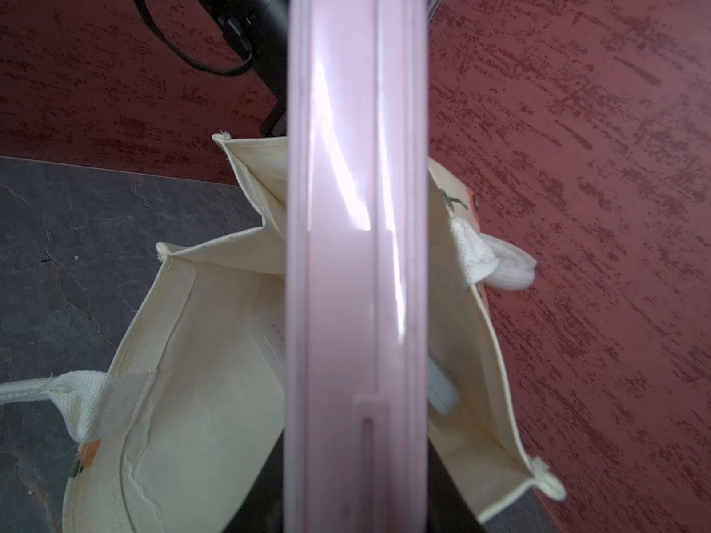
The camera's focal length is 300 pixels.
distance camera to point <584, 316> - 444 millimeters
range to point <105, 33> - 367 millimeters
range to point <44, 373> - 248 millimeters
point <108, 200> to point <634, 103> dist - 700 millimeters
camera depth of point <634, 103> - 392 millimeters
